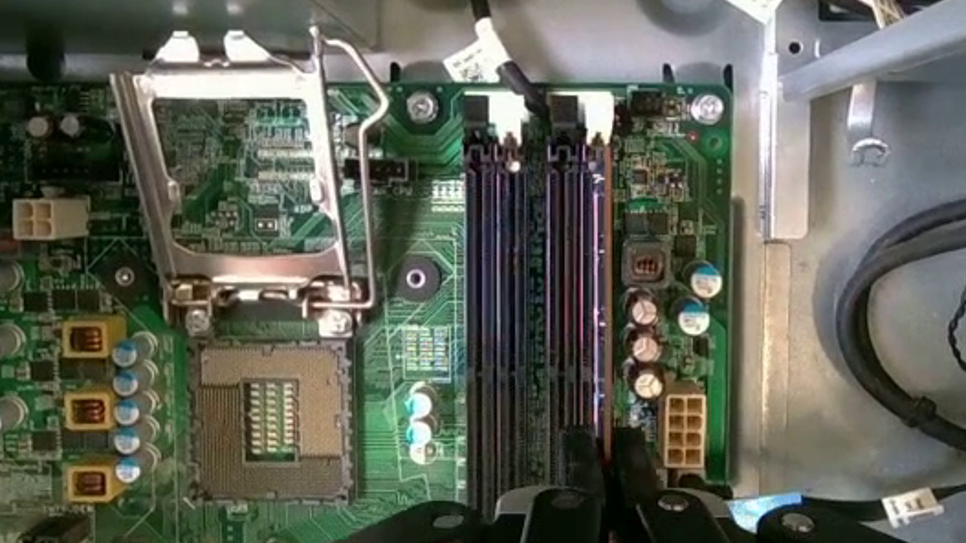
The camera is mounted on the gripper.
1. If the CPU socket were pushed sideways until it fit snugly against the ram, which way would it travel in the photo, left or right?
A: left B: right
B
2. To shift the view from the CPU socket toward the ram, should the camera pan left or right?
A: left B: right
B
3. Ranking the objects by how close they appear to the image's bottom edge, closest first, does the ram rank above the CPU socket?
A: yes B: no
B
